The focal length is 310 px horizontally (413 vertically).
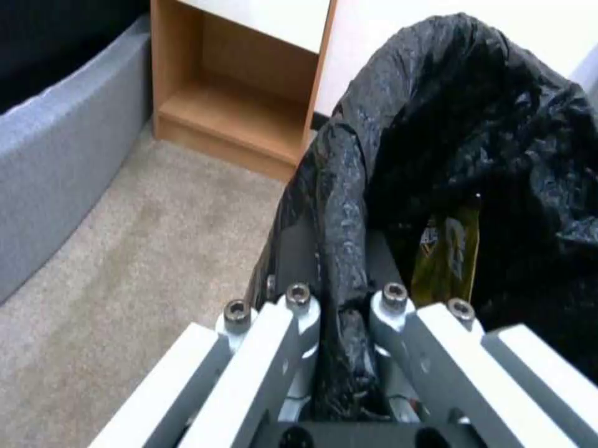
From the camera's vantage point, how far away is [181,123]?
0.793 metres

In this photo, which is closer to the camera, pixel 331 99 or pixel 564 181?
pixel 564 181

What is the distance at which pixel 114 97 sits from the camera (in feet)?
2.047

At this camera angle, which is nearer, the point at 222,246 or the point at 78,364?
the point at 78,364

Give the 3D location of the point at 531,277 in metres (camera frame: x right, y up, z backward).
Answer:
(0.149, -0.027, -0.195)

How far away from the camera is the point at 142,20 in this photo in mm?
746

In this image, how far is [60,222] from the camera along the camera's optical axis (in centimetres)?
52.1

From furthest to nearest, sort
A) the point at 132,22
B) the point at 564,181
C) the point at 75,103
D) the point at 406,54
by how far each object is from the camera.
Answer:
the point at 132,22
the point at 75,103
the point at 564,181
the point at 406,54

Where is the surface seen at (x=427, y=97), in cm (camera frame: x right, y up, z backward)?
(6.6, 4.9, -15.7)

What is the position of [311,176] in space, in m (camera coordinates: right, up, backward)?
(0.004, 0.014, -0.122)

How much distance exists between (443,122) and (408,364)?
0.127 meters

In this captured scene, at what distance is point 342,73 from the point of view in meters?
1.010

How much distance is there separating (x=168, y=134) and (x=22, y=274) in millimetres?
424

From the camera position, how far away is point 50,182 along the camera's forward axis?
1.588 feet

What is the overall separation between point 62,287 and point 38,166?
14.9 cm

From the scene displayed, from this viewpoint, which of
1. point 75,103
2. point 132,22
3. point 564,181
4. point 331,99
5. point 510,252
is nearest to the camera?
point 564,181

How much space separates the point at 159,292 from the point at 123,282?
0.210 feet

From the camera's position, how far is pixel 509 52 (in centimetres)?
15.5

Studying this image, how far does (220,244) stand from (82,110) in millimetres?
303

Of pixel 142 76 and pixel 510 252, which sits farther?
pixel 142 76

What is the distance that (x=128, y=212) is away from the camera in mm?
629

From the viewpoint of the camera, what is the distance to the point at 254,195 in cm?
77.5

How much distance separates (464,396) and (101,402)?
48.7 cm
